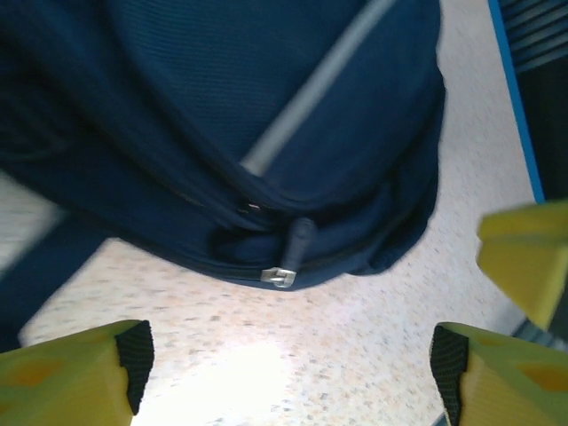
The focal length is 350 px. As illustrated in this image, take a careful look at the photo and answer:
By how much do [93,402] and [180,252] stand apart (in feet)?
0.342

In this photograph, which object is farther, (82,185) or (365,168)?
(365,168)

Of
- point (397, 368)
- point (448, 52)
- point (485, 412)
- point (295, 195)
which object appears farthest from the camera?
point (448, 52)

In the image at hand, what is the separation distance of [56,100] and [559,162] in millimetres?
677

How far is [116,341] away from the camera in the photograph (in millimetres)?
78

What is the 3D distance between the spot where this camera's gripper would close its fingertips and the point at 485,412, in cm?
4.6

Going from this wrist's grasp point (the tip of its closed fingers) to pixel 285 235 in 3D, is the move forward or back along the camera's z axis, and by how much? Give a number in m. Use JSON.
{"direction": "forward", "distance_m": 0.096}

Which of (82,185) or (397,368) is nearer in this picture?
(82,185)

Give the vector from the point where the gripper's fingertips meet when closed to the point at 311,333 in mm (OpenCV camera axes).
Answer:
(20, 57, 167)

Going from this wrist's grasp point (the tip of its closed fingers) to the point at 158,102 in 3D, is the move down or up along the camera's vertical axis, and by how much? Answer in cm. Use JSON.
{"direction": "up", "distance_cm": 8.1}

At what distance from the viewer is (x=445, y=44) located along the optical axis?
0.429 m

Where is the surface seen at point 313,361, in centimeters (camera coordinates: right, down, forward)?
(2.2, 11.2, 25.8)

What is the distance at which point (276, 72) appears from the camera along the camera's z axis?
179mm

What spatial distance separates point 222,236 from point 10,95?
11.2 centimetres

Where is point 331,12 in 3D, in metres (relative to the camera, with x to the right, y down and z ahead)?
(0.028, -0.119, 0.204)

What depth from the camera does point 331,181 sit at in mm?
201

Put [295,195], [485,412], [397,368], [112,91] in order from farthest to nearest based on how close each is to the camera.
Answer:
[397,368], [295,195], [112,91], [485,412]

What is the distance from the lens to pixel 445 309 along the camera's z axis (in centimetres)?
36.2

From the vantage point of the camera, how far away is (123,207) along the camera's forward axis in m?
0.162

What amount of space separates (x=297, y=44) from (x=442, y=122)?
15.5cm

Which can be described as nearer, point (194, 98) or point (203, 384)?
point (194, 98)

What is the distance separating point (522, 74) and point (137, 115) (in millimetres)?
633

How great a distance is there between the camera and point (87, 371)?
2.62 inches

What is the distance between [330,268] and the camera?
208 mm

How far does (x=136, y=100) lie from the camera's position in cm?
14.8

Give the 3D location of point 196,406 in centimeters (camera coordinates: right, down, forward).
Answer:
(-5.2, 11.6, 20.5)

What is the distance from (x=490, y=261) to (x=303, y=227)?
0.090 m
